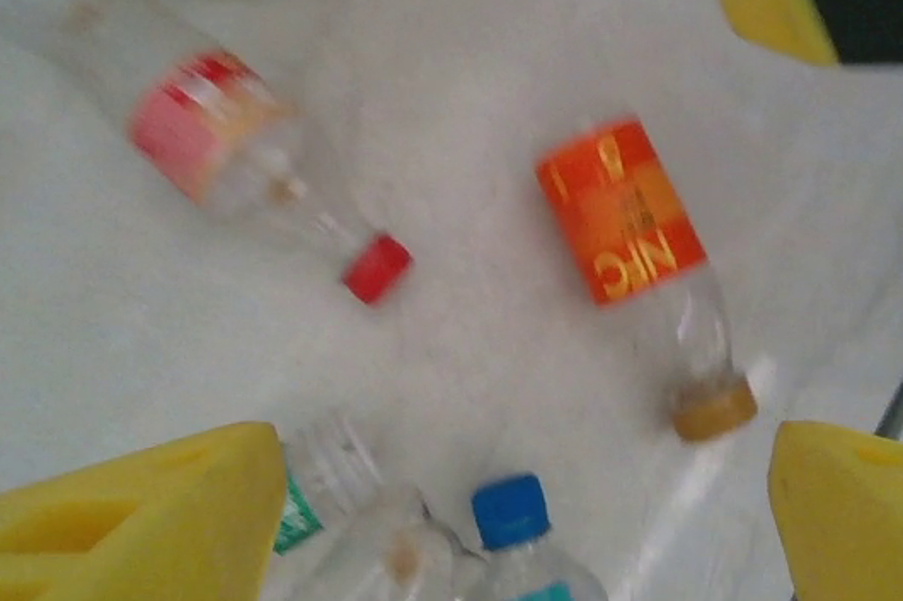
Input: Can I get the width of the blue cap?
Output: 2.9 centimetres
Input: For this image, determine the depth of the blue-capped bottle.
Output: 28.4 centimetres
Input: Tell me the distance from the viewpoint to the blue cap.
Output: 27.3 centimetres
